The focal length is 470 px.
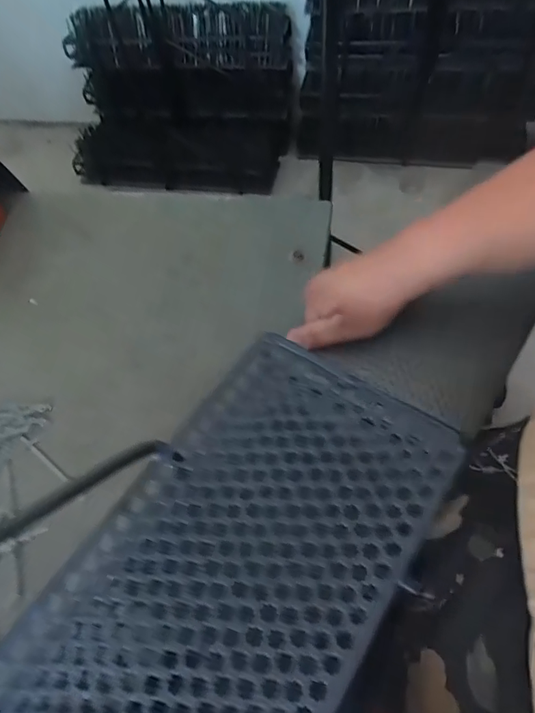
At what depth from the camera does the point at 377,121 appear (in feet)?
4.10

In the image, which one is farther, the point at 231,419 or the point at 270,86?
the point at 270,86

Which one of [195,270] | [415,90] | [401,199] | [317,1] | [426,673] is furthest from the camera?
[401,199]

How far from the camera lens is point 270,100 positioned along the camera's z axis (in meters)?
1.24

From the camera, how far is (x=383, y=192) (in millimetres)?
1333

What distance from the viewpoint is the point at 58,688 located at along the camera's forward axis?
0.21 m

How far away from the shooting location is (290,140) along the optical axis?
1.30m

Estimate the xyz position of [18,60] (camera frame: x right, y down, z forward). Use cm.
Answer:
(-65.4, -77.9, 123.2)

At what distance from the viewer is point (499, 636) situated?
212 millimetres

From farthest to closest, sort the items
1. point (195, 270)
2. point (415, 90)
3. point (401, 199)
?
point (401, 199), point (415, 90), point (195, 270)

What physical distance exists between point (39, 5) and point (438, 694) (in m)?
1.42

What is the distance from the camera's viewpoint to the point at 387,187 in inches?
52.13

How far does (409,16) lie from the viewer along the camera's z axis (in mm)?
1027

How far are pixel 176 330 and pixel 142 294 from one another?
63mm

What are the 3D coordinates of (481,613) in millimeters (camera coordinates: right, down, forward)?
(101, 122, 224)

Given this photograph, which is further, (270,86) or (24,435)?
(270,86)

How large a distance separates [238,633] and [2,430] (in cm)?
27.5

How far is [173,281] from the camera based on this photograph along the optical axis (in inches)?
18.48

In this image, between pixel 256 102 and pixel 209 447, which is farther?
pixel 256 102

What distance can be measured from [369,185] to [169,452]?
1230mm

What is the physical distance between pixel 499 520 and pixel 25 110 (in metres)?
1.71

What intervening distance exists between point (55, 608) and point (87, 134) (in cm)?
129.6

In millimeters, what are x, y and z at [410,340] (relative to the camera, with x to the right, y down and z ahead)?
(131, -14, 435)
